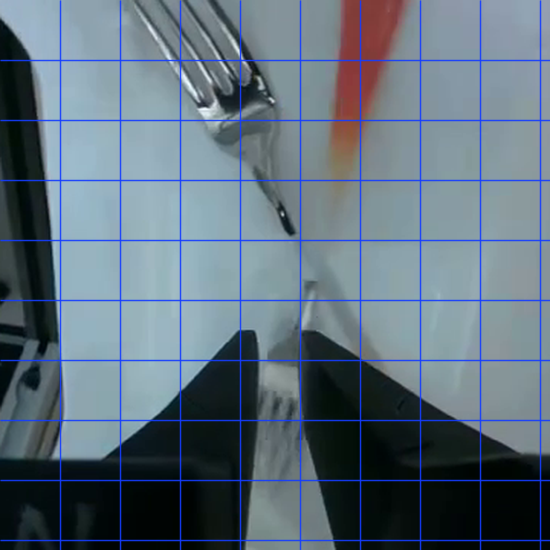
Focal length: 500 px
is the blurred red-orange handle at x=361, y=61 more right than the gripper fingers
Yes

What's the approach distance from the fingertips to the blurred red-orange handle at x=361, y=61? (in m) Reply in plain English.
Moving straight along its axis, the tool tip reaches the level of the blurred red-orange handle at x=361, y=61 after 0.073 metres.

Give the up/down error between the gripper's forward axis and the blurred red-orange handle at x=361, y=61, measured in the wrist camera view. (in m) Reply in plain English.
In the tool frame, the up-or-down offset from the tool line to the blurred red-orange handle at x=361, y=61 is 0.063 metres up.

